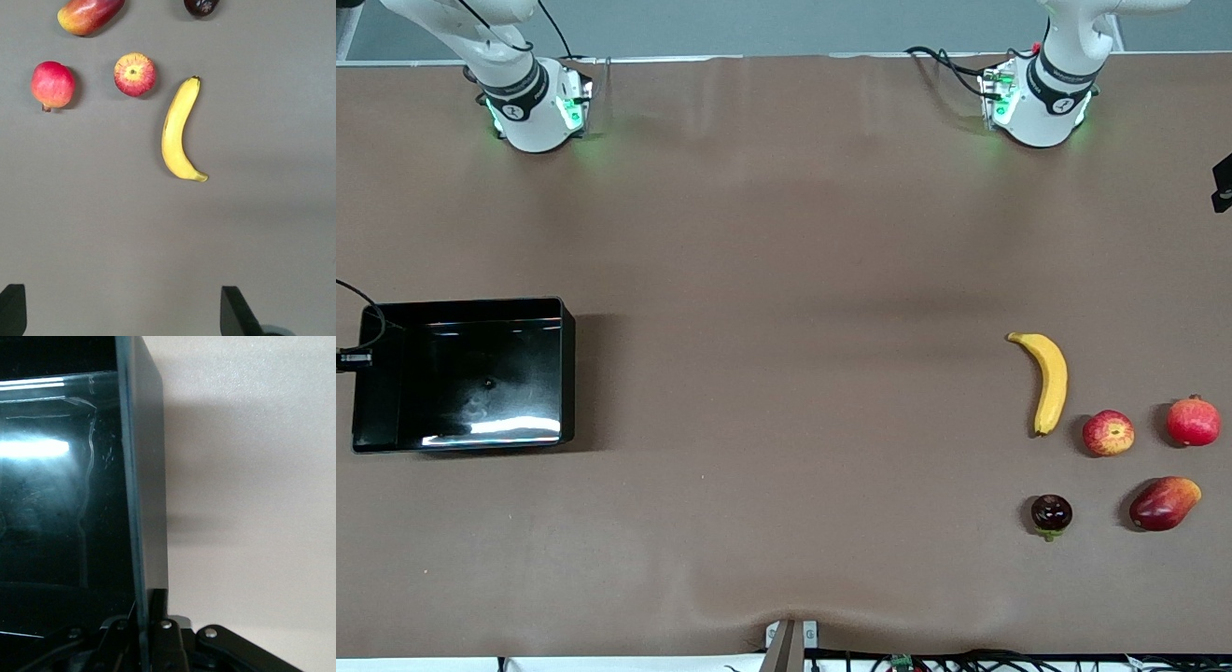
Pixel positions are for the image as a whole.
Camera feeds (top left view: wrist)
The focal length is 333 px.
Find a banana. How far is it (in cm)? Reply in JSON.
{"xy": [180, 128], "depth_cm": 59.2}
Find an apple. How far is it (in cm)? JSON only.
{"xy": [134, 74], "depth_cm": 55.4}
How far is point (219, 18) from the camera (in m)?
0.585
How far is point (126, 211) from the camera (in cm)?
66.6
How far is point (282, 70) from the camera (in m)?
0.594
